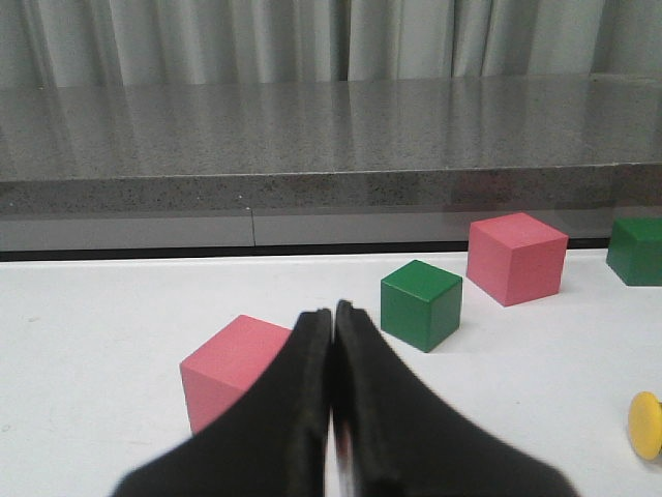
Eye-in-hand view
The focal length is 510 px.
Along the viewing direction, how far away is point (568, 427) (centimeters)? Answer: 33.7
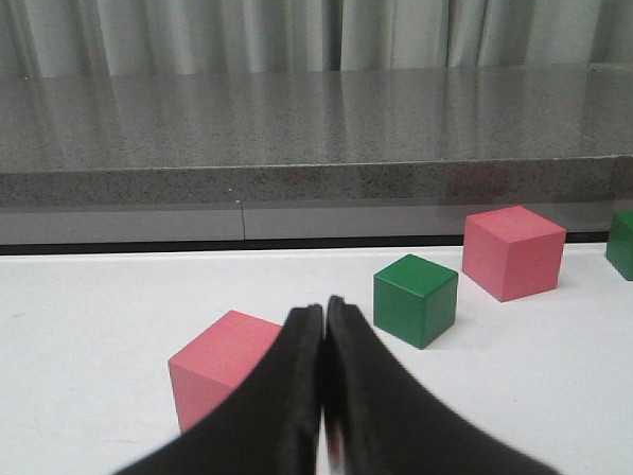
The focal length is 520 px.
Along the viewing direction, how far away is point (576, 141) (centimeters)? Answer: 55.4
